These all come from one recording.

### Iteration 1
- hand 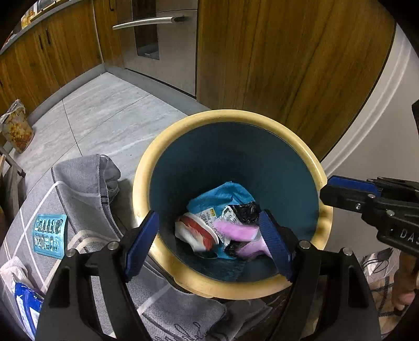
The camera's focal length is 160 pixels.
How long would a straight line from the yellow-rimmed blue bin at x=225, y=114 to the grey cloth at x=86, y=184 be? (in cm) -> 30.9 cm
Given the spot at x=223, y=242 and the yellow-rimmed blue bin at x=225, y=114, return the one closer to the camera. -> The yellow-rimmed blue bin at x=225, y=114

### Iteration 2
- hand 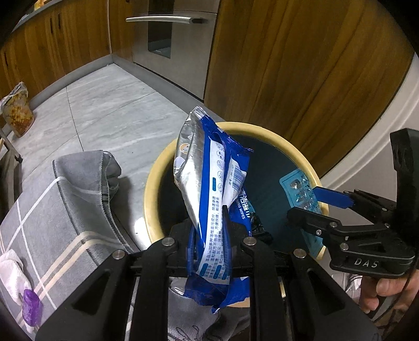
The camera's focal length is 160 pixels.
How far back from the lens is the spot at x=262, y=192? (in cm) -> 32.2 cm
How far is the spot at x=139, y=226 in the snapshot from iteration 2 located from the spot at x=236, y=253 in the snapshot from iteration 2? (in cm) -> 39.5 cm
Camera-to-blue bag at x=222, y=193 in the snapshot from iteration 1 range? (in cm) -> 34.7 cm

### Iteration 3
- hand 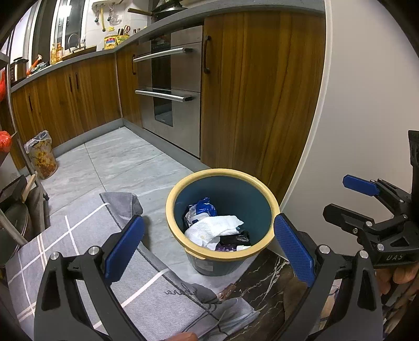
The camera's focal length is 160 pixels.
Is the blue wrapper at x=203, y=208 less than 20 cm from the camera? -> Nope
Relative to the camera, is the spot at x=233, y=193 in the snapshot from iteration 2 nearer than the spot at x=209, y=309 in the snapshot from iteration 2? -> Yep
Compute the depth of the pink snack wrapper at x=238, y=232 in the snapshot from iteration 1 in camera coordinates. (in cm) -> 24.5 cm
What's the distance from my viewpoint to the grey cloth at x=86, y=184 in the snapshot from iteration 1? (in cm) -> 27.1 cm
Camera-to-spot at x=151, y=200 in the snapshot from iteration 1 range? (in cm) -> 17.9 cm
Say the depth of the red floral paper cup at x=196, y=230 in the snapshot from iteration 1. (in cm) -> 28.3 cm
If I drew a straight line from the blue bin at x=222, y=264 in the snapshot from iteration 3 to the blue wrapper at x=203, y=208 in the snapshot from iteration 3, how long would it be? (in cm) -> 17.7 cm
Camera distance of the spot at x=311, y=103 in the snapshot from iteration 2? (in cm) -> 27.2 cm
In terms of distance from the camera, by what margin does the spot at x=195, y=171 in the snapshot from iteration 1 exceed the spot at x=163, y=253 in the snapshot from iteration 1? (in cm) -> 16.4 cm
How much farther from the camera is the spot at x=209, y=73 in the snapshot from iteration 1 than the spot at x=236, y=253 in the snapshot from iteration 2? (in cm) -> 33.7 cm
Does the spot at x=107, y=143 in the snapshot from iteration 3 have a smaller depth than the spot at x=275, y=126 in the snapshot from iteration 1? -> Nope
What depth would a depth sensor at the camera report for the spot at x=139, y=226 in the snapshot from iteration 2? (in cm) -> 39.3 cm
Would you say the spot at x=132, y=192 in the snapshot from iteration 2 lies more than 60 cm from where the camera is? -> Nope
